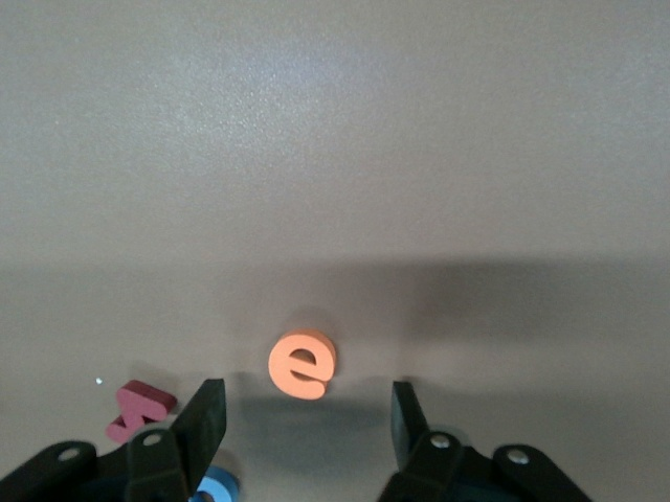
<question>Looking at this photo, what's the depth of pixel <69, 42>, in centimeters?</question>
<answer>Depth: 15.4 centimeters.</answer>
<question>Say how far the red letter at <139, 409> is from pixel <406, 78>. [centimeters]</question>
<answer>They're about 16.5 centimeters apart.</answer>
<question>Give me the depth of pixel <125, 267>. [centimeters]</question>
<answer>Approximately 16.4 centimeters.</answer>
